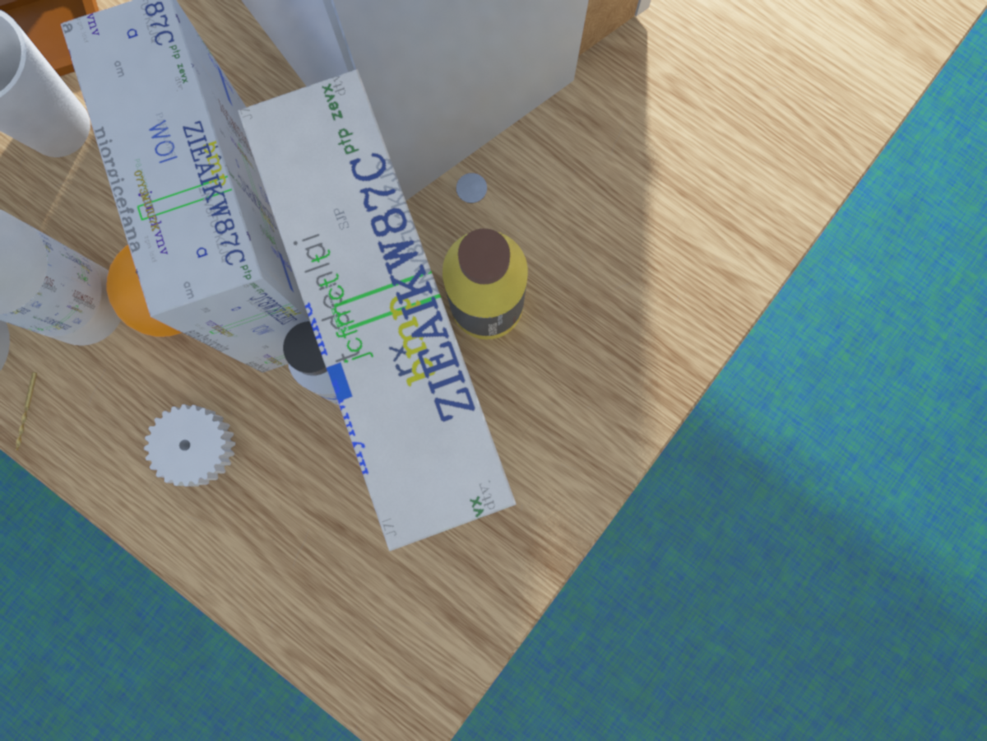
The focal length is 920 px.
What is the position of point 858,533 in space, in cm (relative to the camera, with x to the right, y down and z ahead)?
(50.5, 22.5, 126.7)

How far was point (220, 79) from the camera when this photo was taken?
533 millimetres

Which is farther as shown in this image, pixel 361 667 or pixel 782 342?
pixel 782 342

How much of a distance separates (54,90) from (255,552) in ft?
1.115

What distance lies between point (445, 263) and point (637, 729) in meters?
0.897

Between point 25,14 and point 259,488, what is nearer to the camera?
point 259,488

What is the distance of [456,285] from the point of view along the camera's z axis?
551mm

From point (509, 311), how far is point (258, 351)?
163mm

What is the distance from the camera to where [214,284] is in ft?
1.457

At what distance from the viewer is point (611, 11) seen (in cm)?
64.5

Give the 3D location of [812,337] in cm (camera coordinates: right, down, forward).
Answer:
(45.4, -4.6, 130.3)

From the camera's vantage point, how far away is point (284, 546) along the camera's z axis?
638 millimetres

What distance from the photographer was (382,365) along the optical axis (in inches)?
14.90

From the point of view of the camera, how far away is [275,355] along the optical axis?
0.614 meters

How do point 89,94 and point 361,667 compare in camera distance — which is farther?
point 361,667

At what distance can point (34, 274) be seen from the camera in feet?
1.755

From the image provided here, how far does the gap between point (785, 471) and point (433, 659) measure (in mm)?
793

